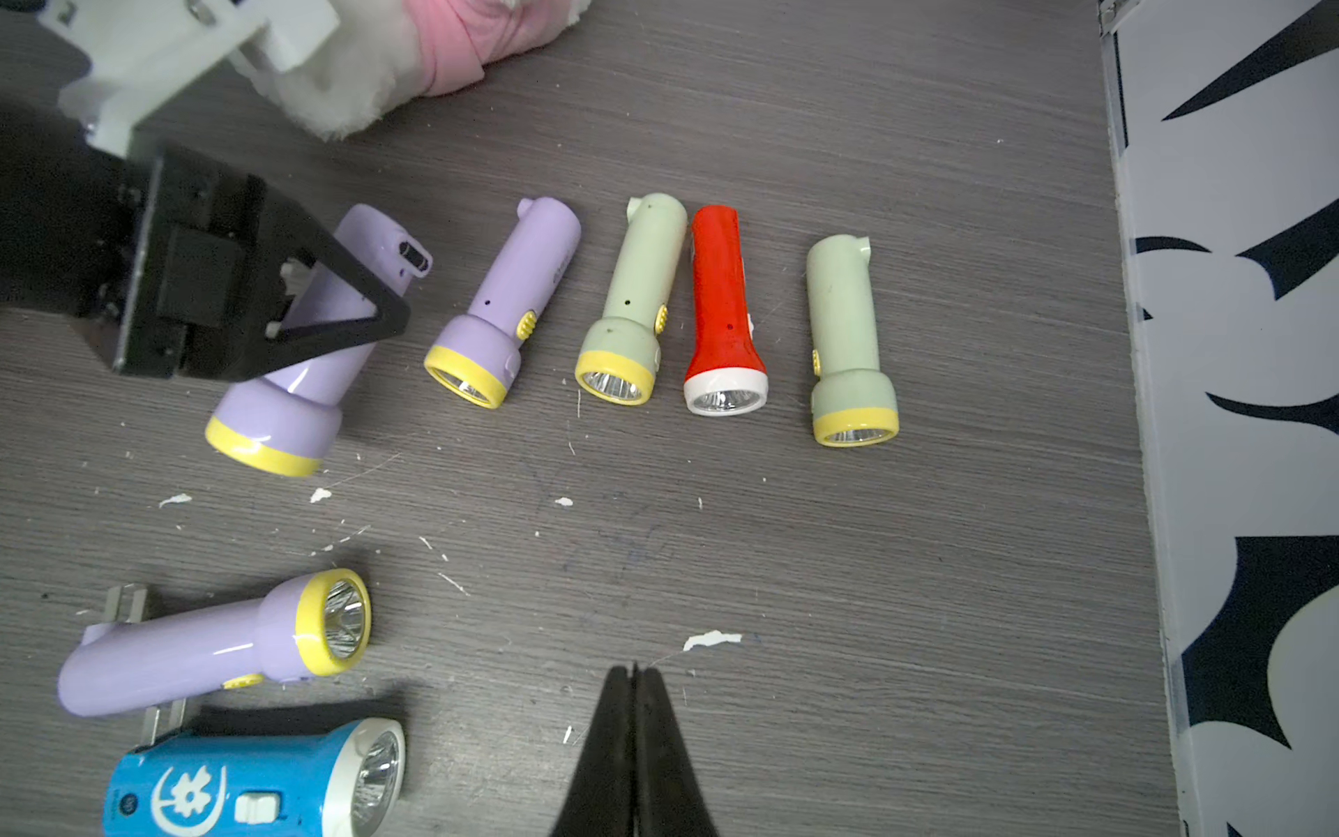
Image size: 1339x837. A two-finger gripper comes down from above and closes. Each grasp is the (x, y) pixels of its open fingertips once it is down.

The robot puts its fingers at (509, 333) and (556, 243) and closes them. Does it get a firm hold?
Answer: No

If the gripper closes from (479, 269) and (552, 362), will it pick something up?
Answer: Yes

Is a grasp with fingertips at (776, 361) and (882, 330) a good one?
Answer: Yes

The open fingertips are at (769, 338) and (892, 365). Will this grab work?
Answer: Yes

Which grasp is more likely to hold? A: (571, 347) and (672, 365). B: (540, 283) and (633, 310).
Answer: A

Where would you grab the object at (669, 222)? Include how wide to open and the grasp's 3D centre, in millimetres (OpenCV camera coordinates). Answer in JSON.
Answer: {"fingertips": [[598, 289], [676, 336]], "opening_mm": 56, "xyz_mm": [-5, -62, 287]}

